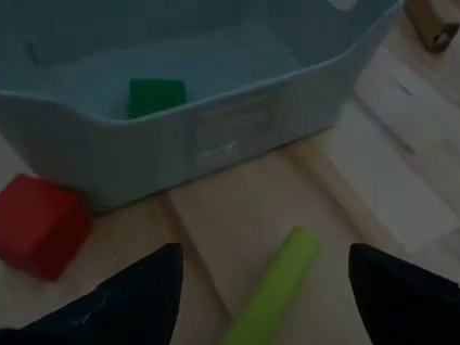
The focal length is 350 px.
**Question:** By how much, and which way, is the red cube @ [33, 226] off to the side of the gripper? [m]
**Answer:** left: 0.090

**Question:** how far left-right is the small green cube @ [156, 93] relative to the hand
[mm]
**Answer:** left: 55

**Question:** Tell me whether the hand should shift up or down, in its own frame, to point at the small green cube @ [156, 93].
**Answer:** up

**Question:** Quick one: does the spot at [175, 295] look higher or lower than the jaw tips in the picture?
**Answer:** lower

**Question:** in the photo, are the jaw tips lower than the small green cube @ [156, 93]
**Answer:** yes

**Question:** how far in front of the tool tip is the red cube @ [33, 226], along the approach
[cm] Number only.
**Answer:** 2.9

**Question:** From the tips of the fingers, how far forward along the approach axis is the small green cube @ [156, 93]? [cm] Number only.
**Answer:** 10.9

